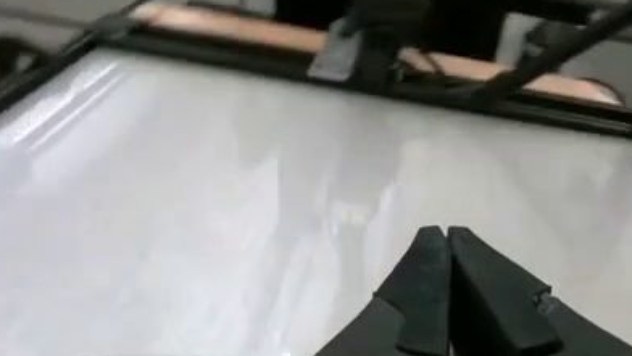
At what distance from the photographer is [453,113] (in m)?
0.706

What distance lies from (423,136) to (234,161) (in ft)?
0.769

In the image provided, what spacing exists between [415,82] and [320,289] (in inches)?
16.09

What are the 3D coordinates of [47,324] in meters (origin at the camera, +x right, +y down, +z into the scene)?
(-0.189, 0.105, 0.408)

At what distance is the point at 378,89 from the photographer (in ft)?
2.355

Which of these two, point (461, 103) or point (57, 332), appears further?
point (461, 103)

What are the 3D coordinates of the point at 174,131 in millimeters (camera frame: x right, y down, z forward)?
(-158, -54, 630)

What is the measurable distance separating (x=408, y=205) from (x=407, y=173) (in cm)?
5.9

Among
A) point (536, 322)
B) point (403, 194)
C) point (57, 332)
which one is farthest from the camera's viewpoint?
point (403, 194)

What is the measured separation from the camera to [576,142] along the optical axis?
0.662 metres

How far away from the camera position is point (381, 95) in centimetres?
72.7

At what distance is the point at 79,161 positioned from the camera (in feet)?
1.880

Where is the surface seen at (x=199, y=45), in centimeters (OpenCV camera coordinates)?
(-17.0, -19.8, 81.3)

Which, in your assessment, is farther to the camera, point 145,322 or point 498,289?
point 145,322

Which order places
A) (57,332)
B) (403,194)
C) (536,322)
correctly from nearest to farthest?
(536,322), (57,332), (403,194)

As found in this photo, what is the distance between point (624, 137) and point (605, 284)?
32.9cm

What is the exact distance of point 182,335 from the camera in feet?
1.316

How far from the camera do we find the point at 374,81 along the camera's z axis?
2.312 ft

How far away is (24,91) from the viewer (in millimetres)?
672

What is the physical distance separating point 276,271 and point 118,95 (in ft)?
1.185

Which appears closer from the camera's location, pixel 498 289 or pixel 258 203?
pixel 498 289

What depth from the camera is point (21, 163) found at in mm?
566

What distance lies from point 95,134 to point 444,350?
61.2cm
